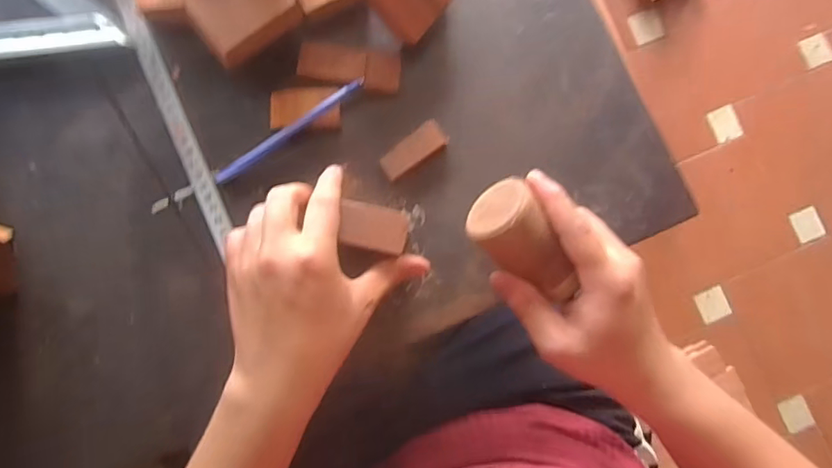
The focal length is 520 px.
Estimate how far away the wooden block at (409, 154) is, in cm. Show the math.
Edge pixels: (383, 172), (442, 130)
Real span ≈ 5.9 cm
Span in the image = √((442 - 383)² + (172 - 130)²) = 72 px
Distance = focal length · real span / span in the image = 520 · 5.9 / 72 = 42.6 cm
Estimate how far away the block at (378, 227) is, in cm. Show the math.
Edge pixels: (340, 221), (408, 236)
Real span ≈ 4.9 cm
Span in the image = √((408 - 340)² + (236 - 221)²) = 70 px
Distance = focal length · real span / span in the image = 520 · 4.9 / 70 = 36.4 cm
